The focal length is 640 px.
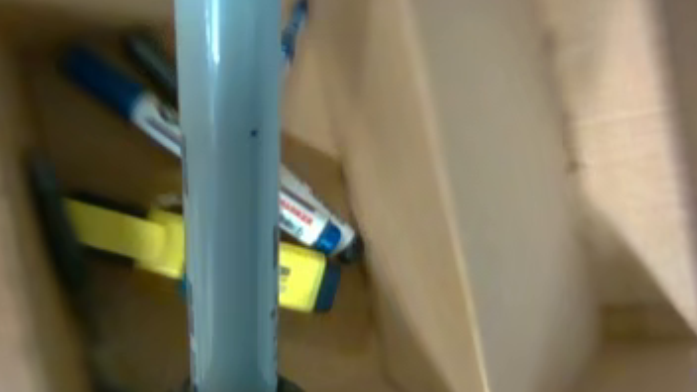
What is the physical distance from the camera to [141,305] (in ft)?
0.910

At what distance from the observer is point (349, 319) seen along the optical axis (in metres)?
0.309

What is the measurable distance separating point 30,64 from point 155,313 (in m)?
0.123

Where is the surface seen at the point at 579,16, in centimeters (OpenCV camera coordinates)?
(10.2, -8.1, 30.7)

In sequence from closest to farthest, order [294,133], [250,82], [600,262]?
[250,82] → [294,133] → [600,262]

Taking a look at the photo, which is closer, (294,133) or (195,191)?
(195,191)

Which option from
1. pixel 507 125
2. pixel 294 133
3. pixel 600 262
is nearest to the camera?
pixel 507 125

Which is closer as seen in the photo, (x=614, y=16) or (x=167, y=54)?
(x=167, y=54)

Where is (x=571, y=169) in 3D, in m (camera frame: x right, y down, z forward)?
(0.101, -0.013, 0.319)

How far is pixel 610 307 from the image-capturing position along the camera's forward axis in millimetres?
322

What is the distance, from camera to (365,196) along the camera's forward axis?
28.3cm

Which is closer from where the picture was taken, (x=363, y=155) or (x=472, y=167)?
(x=472, y=167)

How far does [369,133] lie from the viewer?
26.1cm

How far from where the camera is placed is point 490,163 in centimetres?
24.5

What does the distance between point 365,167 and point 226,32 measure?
206 mm

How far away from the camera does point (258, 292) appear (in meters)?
0.082

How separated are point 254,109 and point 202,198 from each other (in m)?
0.013

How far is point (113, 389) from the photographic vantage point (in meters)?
0.275

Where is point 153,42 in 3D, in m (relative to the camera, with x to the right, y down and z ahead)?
(-0.085, -0.067, 0.271)

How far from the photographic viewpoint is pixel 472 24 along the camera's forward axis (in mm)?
244

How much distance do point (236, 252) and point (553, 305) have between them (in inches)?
8.81

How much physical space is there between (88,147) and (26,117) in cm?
3.2

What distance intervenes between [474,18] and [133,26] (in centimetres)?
13.8
